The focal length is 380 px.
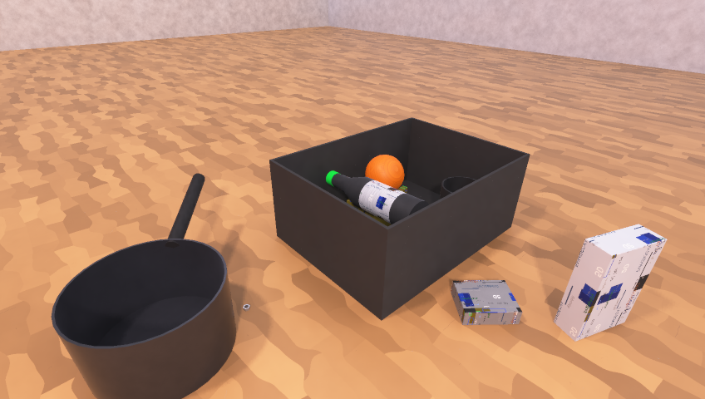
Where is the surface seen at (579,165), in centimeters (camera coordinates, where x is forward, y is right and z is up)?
(111.2, 65.9, 9.8)

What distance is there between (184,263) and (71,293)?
14.7 centimetres

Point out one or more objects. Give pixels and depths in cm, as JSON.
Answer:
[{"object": "bottle", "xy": [377, 197], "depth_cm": 66.8}, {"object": "box", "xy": [607, 280], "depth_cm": 50.9}, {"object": "pot", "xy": [149, 308], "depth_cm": 60.2}]

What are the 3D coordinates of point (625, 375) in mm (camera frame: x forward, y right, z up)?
(515, 368, -237)

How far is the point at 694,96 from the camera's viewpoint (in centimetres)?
183.1

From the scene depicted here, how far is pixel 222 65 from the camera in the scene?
235.2 centimetres

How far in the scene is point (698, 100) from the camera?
1.765 m

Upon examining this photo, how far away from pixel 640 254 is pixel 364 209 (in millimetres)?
413

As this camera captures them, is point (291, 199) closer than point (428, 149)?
Yes

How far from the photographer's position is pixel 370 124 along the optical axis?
1412mm

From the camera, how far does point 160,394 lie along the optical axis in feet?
1.503

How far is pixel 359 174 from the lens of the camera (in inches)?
34.52

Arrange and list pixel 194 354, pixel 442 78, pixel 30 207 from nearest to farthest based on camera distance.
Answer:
pixel 194 354 < pixel 30 207 < pixel 442 78

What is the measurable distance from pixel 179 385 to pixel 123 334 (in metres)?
0.157

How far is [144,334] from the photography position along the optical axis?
1.831 ft

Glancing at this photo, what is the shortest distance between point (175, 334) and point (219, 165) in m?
0.721

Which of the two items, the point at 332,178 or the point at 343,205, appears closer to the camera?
the point at 343,205

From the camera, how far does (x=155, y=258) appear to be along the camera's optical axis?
1.913ft
